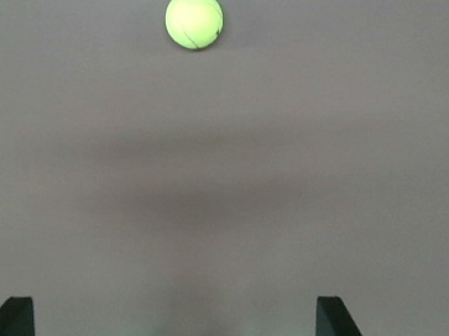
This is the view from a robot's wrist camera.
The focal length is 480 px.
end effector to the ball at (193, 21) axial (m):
0.381
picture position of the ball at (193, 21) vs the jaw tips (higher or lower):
higher
